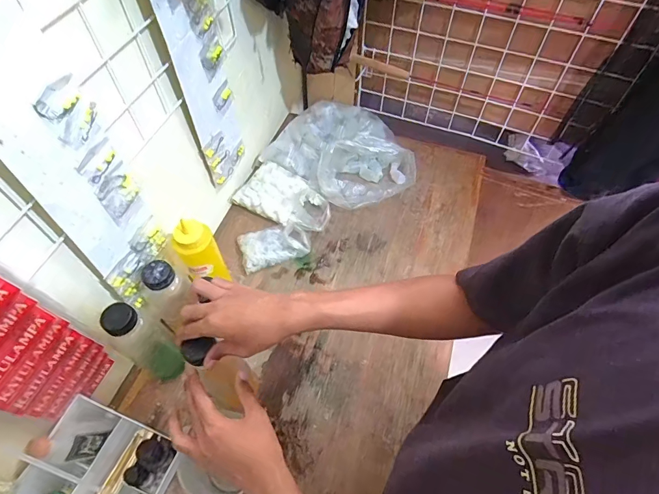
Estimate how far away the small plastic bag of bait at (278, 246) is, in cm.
75.3
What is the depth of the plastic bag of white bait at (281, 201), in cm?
80.6
